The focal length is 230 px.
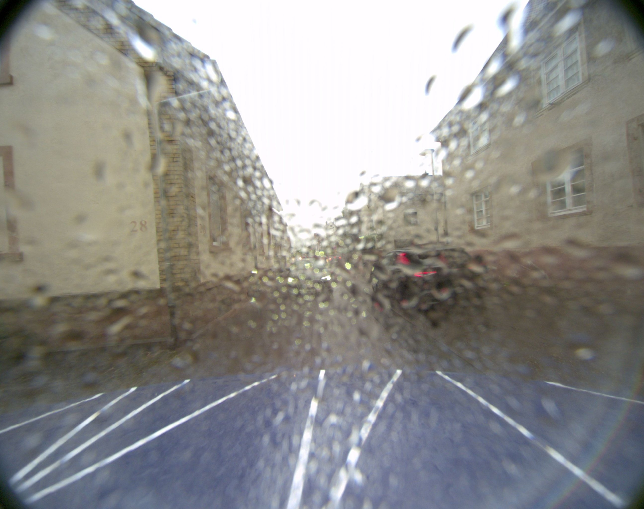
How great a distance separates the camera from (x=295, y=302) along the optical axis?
8189 millimetres

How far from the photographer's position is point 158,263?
4076mm

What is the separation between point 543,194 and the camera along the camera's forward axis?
622 cm

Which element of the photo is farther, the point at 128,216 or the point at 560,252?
the point at 560,252

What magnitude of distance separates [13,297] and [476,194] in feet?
41.8

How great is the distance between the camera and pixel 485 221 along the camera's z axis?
28.2 feet

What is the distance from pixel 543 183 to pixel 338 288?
8.04 m

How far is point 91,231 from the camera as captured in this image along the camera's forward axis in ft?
13.4

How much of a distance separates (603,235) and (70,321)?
35.2 feet

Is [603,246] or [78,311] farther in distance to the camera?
[603,246]

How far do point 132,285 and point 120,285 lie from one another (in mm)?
204

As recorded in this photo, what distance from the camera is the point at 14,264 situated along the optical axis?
12.9ft

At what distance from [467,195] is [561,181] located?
3365 mm

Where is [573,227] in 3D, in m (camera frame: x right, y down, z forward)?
(6.13, -0.73, 5.54)

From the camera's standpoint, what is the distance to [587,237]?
526cm

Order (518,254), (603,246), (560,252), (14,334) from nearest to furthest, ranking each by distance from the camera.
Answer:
(14,334) → (603,246) → (560,252) → (518,254)

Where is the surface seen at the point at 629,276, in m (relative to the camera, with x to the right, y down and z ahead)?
(6.13, 0.40, 4.53)

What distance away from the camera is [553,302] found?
5757mm

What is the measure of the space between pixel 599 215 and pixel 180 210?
883 cm

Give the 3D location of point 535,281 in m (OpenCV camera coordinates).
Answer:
(6.11, 0.71, 6.51)

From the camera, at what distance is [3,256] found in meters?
3.94

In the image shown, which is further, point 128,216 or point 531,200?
point 531,200

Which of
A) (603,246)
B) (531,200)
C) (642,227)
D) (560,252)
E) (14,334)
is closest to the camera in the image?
(14,334)
